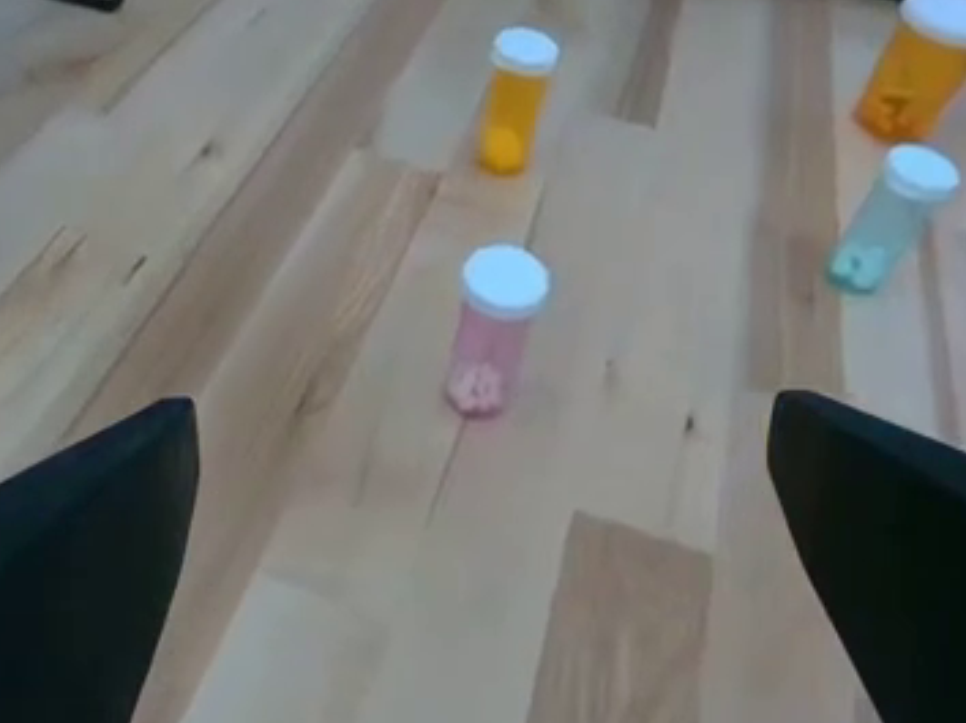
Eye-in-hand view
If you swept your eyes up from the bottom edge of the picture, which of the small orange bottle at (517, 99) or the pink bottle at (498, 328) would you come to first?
The pink bottle

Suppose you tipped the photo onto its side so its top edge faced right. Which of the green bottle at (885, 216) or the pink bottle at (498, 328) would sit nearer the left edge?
The pink bottle

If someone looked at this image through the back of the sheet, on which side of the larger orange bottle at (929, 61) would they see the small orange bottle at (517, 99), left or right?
Right

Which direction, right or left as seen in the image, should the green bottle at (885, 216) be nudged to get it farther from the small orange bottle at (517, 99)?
Right

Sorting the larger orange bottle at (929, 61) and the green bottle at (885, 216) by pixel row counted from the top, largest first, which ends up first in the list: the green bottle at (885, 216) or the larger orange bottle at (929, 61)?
The green bottle

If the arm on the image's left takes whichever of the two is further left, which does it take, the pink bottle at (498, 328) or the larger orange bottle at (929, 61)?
The pink bottle

